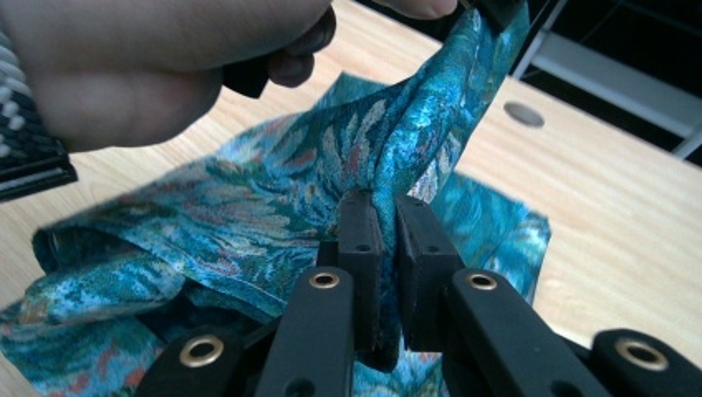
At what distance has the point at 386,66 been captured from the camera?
16.53 inches

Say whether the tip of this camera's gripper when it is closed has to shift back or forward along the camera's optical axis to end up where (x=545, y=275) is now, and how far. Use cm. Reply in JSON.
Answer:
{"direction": "forward", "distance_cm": 14.0}

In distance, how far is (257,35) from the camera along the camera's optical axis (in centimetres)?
9.3

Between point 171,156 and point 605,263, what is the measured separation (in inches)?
13.04

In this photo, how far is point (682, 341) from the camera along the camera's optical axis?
239 mm

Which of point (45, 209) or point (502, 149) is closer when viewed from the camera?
point (45, 209)

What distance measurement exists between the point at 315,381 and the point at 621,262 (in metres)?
0.32

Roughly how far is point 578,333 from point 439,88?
0.626 feet

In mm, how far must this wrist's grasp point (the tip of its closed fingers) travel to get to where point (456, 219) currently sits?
150

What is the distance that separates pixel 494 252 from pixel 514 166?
0.466 feet

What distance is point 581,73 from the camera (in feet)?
5.04

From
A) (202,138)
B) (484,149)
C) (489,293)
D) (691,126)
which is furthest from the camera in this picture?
(691,126)

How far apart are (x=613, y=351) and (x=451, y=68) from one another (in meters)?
0.12

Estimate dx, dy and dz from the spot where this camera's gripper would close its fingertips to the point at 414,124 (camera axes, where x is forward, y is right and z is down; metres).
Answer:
(0.008, 0.013, -0.031)

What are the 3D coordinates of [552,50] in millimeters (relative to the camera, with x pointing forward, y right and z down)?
(1559, 881, -646)

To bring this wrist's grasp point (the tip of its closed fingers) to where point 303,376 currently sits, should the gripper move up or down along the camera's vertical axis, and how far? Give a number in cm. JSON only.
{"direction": "down", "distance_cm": 1.7}

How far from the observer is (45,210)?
0.20 metres

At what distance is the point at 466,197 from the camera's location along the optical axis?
0.26m

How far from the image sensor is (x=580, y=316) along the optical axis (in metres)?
0.23

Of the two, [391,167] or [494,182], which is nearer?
[391,167]

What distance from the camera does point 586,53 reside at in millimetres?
1497

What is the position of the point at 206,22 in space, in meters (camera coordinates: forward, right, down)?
(0.085, -0.034, -0.042)

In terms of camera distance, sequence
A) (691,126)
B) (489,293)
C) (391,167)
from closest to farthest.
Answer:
(489,293)
(391,167)
(691,126)

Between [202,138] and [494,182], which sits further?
[494,182]

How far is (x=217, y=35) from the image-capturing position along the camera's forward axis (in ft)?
0.29

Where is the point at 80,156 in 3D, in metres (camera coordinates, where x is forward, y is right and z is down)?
(0.235, -0.178, -0.028)

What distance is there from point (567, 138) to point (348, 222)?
1.325 feet
